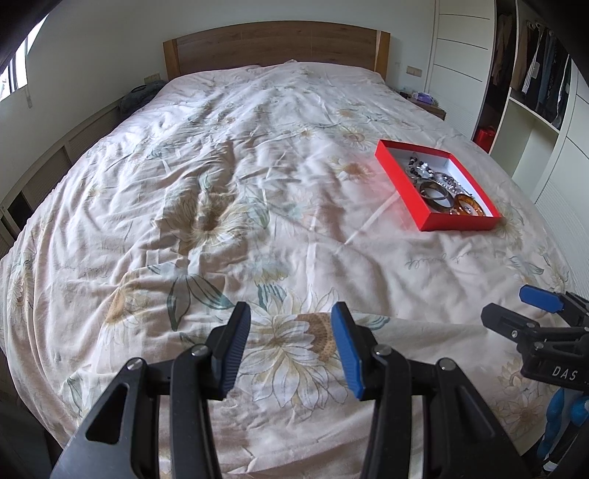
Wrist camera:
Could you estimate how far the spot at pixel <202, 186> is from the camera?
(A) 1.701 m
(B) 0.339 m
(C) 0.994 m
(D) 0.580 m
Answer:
B
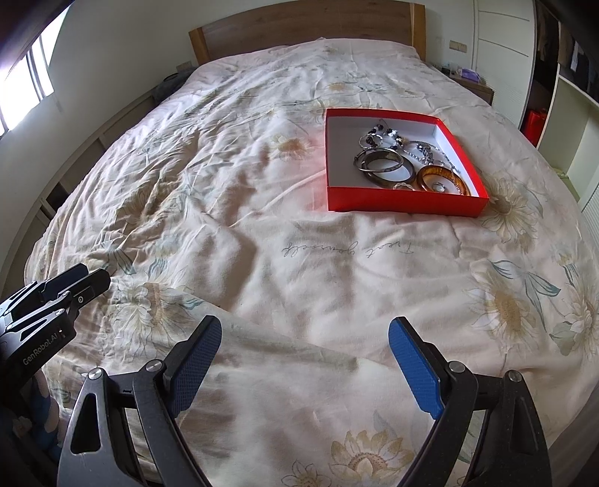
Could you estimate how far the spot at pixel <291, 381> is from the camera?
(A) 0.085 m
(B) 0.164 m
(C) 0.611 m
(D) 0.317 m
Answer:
B
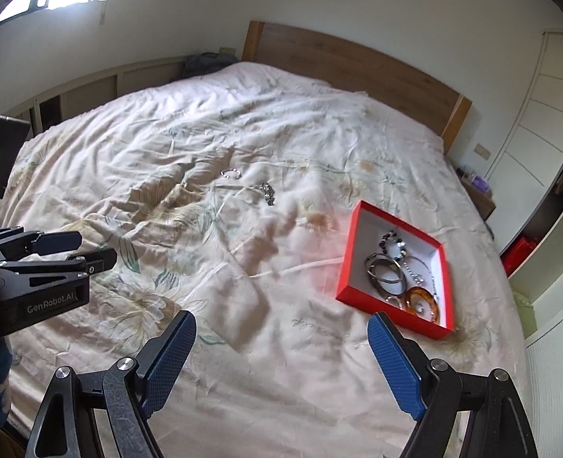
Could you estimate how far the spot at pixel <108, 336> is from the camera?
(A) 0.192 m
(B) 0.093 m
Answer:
A
